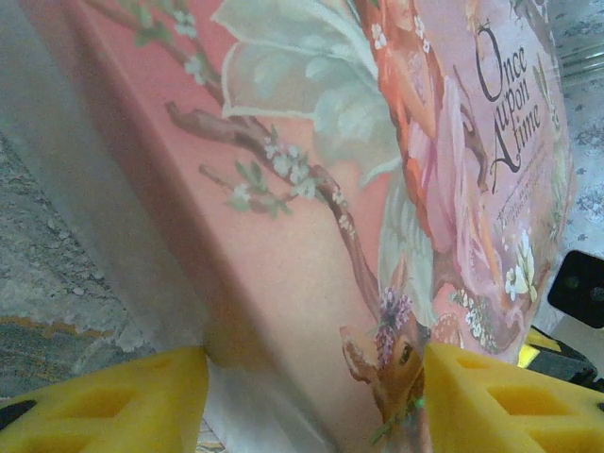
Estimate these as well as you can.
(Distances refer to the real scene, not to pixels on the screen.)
1. how far away is the spot at pixel (516, 235) from the spot at pixel (475, 211)
~4.4cm
2. how far away is the spot at pixel (209, 394) from the spot at pixel (319, 132)
~7.3cm
3. how far away is the spot at pixel (129, 356) from the spot at pixel (478, 241)
~12.6cm
4. The spot at pixel (319, 132) vs the spot at pixel (516, 235), which is nearer the lens?
the spot at pixel (319, 132)
5. Please report the distance between the lens and the spot at pixel (475, 211).
~12.5cm
6. From the camera, how far is the spot at pixel (209, 394)?
~9.7cm
7. If I'm looking through this camera, how far away is the spot at pixel (522, 361)?
~18.8cm
8. i need the depth for the spot at pixel (129, 356)
~12.6cm
